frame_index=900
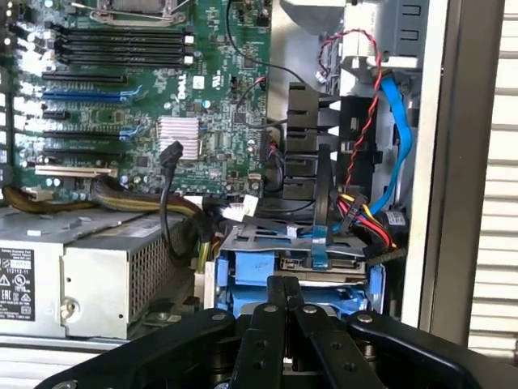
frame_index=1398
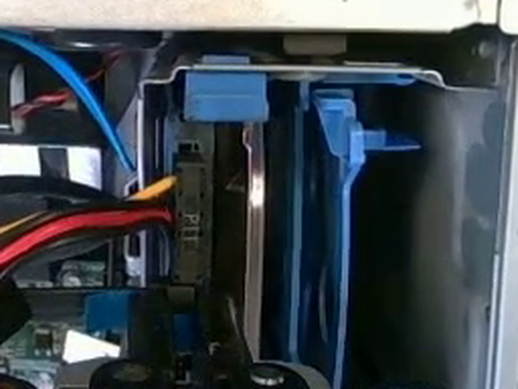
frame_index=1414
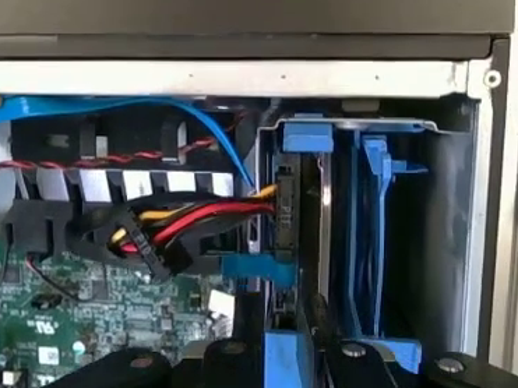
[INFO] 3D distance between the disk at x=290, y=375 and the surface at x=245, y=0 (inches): 5.1
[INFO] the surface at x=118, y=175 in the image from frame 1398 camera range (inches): 8.5
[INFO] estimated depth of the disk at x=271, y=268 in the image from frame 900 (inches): 8.6
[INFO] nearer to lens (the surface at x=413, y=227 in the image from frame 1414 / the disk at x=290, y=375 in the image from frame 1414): disk at x=290, y=375 in the image from frame 1414
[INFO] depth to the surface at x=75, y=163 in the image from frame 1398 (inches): 8.5
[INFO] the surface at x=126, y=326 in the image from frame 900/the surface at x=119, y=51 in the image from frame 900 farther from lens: surface at x=119, y=51 in the image from frame 900
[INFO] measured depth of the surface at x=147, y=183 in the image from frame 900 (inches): 14.1
